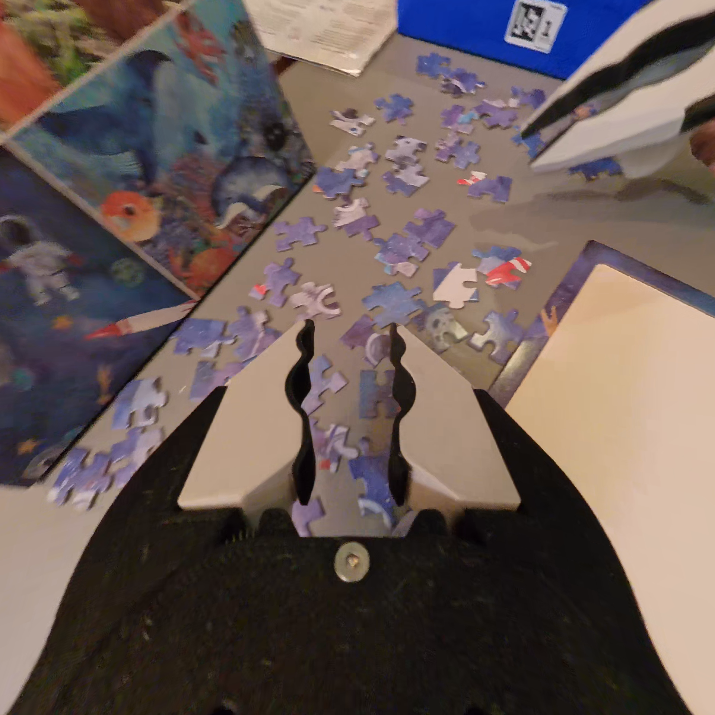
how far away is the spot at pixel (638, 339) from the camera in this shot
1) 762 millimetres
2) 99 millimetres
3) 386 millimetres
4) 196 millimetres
4)
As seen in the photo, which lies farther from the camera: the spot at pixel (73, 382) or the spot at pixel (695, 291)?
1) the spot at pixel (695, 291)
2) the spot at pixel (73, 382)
1)
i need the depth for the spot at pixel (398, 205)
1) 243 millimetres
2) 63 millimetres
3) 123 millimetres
1)
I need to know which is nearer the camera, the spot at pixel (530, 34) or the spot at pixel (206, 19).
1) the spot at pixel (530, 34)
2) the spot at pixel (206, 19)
2)
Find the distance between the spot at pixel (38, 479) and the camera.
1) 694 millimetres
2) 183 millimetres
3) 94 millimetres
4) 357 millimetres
2)
